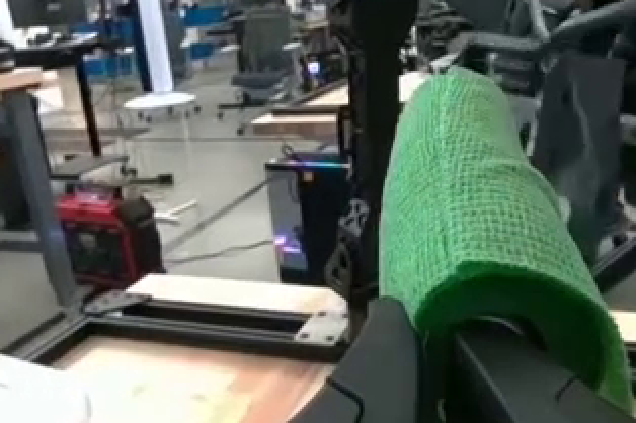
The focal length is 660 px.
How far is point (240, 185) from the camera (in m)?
4.344
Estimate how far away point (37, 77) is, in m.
2.207
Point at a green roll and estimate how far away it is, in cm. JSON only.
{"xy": [479, 256], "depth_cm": 9.6}
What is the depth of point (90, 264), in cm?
292.9
